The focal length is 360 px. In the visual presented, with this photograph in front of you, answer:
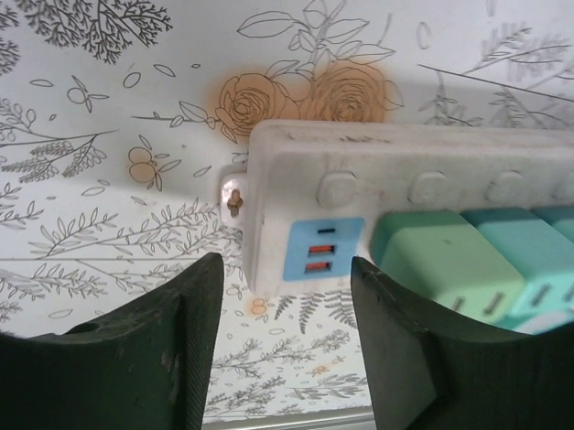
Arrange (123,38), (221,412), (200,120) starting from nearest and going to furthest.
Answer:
1. (123,38)
2. (200,120)
3. (221,412)

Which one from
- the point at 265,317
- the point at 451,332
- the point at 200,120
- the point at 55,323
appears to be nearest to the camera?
the point at 451,332

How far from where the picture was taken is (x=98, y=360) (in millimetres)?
53

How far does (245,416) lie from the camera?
0.286 meters

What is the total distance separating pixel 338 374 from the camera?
0.934 ft

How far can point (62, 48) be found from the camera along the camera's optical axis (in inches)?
4.66

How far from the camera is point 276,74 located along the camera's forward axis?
141 mm

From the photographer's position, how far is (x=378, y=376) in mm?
102

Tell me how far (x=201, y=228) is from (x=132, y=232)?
0.104 ft

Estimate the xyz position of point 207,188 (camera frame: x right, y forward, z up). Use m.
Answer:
(-0.036, 0.162, 0.012)

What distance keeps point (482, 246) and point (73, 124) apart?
16.4 cm

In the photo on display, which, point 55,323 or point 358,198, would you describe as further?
point 55,323

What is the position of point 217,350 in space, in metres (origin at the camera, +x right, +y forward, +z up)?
(-0.045, 0.229, -0.087)

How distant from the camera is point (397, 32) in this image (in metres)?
0.144

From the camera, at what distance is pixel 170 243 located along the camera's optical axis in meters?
0.174

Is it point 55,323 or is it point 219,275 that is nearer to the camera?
point 219,275

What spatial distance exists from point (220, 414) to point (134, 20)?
10.61 inches

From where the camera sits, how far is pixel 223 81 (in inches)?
5.43

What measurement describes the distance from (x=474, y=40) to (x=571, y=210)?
0.099 metres

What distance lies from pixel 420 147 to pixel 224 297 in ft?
0.428

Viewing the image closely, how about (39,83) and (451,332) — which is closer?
(451,332)

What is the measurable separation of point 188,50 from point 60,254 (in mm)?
108

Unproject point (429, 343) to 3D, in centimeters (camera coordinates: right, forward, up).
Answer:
(2.6, 6.4, -2.3)
